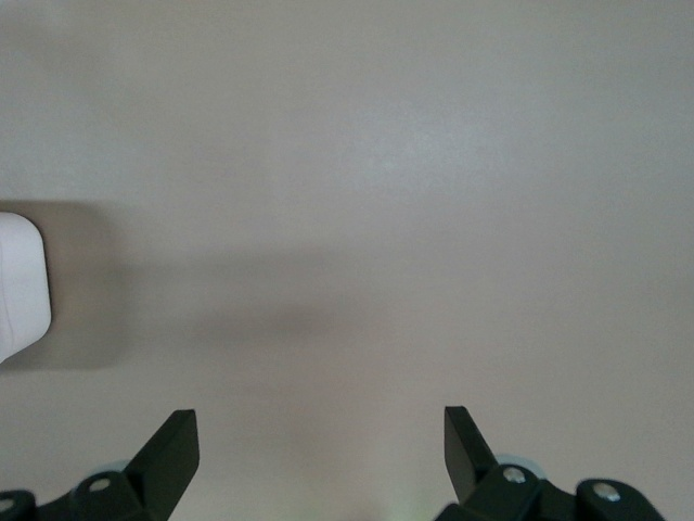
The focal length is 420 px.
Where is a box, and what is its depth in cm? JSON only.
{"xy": [20, 287], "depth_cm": 54.7}
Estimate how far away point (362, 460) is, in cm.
67.3
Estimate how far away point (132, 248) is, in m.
0.618
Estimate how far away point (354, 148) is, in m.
0.589
